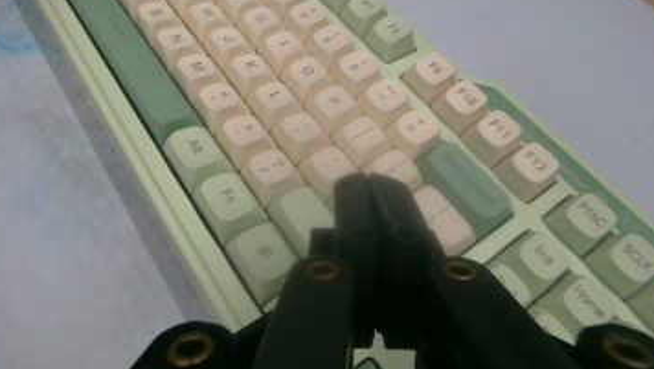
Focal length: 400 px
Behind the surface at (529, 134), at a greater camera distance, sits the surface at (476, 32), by 9.3 cm.
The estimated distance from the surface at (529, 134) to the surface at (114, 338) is 17.3 cm.
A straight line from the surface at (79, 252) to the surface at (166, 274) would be 3.2 cm long.
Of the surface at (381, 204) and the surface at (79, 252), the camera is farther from the surface at (79, 252).
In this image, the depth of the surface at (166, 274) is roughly 14.4 cm.
